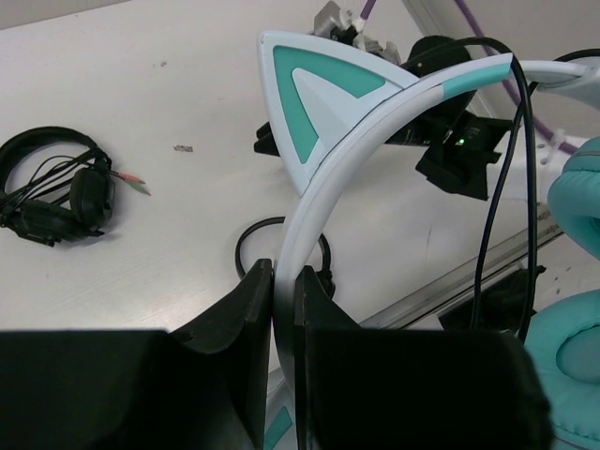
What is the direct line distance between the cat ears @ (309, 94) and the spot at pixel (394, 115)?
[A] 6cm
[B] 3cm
[B] 3cm
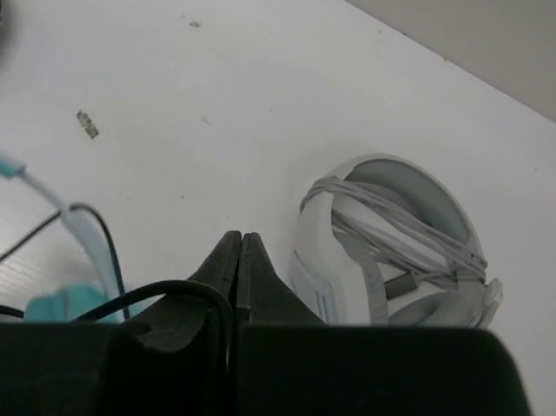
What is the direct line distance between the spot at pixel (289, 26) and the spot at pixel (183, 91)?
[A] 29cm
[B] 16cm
[B] 16cm
